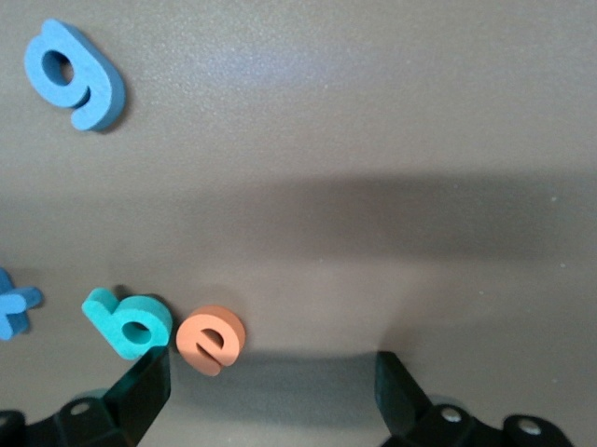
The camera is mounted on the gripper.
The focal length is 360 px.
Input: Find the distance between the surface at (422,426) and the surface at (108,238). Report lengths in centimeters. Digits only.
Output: 12.7
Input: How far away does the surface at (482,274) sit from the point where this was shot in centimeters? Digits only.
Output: 12.9
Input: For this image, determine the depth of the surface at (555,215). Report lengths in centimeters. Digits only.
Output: 12.1
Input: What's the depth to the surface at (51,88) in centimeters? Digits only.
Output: 12.2
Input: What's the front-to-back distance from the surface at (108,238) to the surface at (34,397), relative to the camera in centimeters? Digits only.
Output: 2.4
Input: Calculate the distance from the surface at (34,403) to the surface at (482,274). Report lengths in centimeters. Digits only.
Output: 20.4
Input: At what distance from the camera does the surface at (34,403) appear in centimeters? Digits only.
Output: 16.7
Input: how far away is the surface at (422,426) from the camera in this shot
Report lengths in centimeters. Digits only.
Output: 9.6
